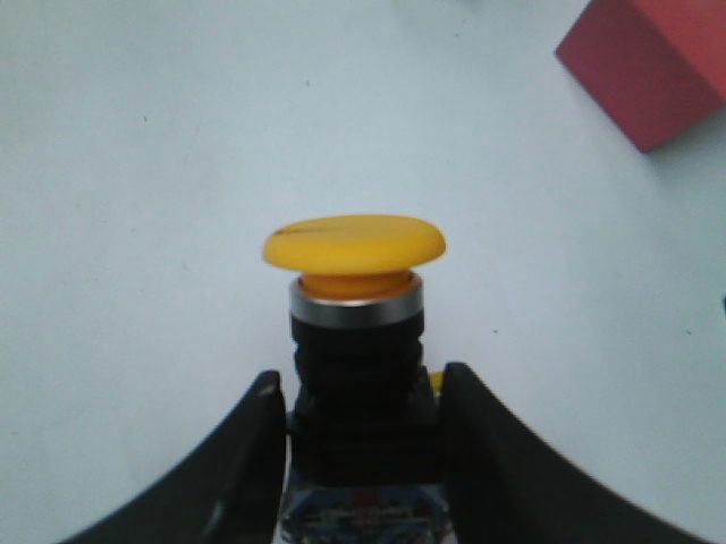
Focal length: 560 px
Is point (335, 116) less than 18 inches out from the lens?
Yes.
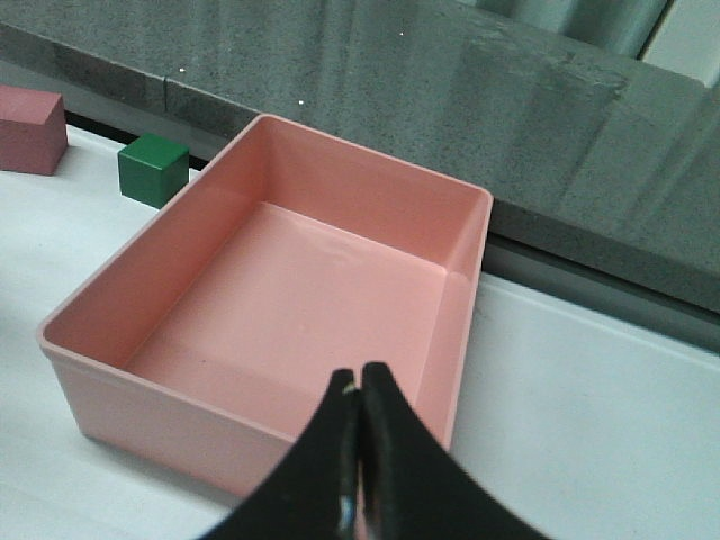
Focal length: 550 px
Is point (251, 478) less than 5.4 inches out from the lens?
No.
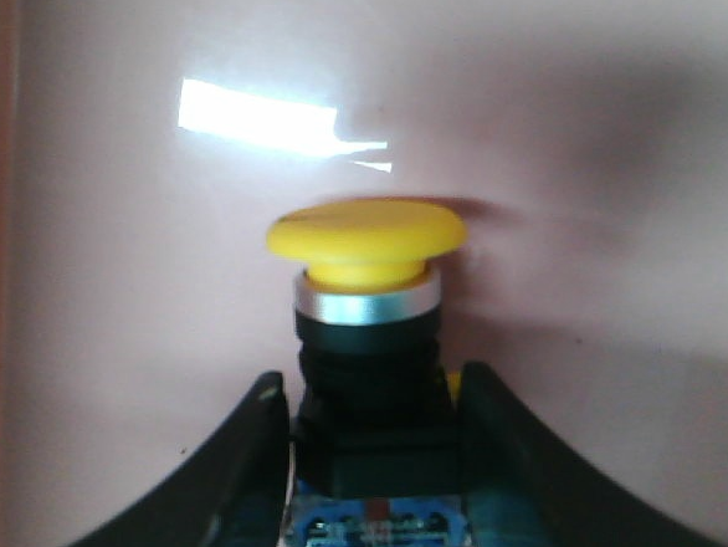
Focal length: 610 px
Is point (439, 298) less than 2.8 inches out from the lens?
No.
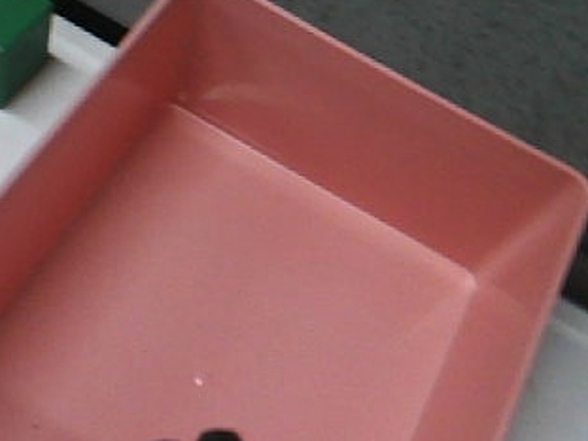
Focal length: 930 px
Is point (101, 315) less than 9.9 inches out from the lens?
No.
